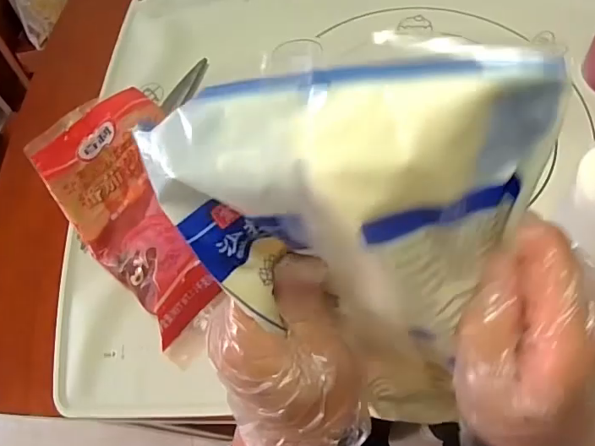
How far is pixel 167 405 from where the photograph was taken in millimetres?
376

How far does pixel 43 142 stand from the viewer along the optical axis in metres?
0.475

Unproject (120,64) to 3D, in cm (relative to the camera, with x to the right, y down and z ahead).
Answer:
(-20.7, -17.8, 54.7)

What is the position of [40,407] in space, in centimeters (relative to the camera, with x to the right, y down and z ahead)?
(-23.6, 14.9, 39.9)

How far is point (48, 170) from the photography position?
1.509 feet

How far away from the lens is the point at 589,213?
0.885 ft

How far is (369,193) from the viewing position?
13.5 cm

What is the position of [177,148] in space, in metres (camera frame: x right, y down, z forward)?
(-0.037, -0.023, 0.156)

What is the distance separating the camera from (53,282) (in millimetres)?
445

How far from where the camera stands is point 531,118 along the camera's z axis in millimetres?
129

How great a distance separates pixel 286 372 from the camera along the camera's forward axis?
0.654 ft

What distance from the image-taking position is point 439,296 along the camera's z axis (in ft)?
0.532
